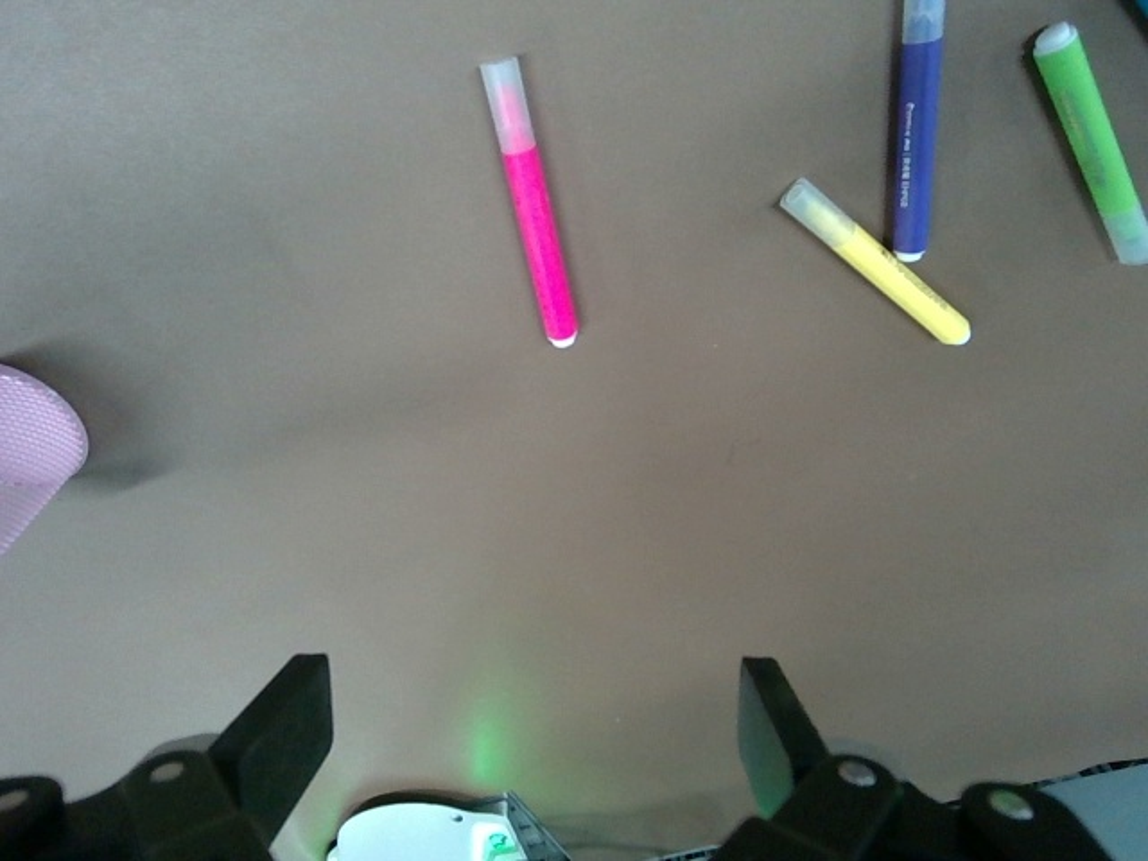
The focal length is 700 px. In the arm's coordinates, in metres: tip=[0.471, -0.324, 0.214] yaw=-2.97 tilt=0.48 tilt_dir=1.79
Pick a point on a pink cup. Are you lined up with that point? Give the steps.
Pink cup: pixel (42, 429)
Spot straight below the gripper: (542, 328)
Error right in the image ≈ -0.257 m
Error up in the image ≈ -0.038 m
Image right, in the arm's axes = (cos(yaw), sin(yaw)) = (cos(-2.97), sin(-2.97)) = (-0.985, -0.171)
Image up, in the arm's axes = (-sin(yaw), cos(yaw)) = (0.171, -0.985)
Move = error right * image right + error up * image up = -0.257 * (-0.985, -0.171) + (-0.038) * (0.171, -0.985) = (0.247, 0.081) m
Goal = tip + move = (0.471, -0.324) + (0.247, 0.081) = (0.718, -0.243) m
Distance to move = sqrt(0.247^2 + 0.081^2) = 0.260 m
Lined up (within 0.02 m)? 0.260 >= 0.02, so no
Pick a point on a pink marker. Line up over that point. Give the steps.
Pink marker: pixel (499, 76)
Spot straight below the gripper: (542, 328)
Error right in the image ≈ -0.013 m
Error up in the image ≈ 0.115 m
Image right, in the arm's axes = (cos(yaw), sin(yaw)) = (cos(-2.97), sin(-2.97)) = (-0.985, -0.171)
Image up, in the arm's axes = (-sin(yaw), cos(yaw)) = (0.171, -0.985)
Move = error right * image right + error up * image up = -0.013 * (-0.985, -0.171) + 0.115 * (0.171, -0.985) = (0.032, -0.111) m
Goal = tip + move = (0.471, -0.324) + (0.032, -0.111) = (0.503, -0.435) m
Distance to move = sqrt(0.032^2 + (-0.111)^2) = 0.116 m
Already lined up (within 0.02 m)? 0.116 >= 0.02, so no
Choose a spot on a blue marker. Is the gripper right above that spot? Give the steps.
Blue marker: pixel (922, 31)
Spot straight below the gripper: (542, 328)
Error right in the image ≈ 0.158 m
Error up in the image ≈ 0.128 m
Image right, in the arm's axes = (cos(yaw), sin(yaw)) = (cos(-2.97), sin(-2.97)) = (-0.985, -0.171)
Image up, in the arm's axes = (-sin(yaw), cos(yaw)) = (0.171, -0.985)
Move = error right * image right + error up * image up = 0.158 * (-0.985, -0.171) + 0.128 * (0.171, -0.985) = (-0.134, -0.153) m
Goal = tip + move = (0.471, -0.324) + (-0.134, -0.153) = (0.337, -0.477) m
Distance to move = sqrt((-0.134)^2 + (-0.153)^2) = 0.203 m
Lined up (within 0.02 m)? 0.203 >= 0.02, so no
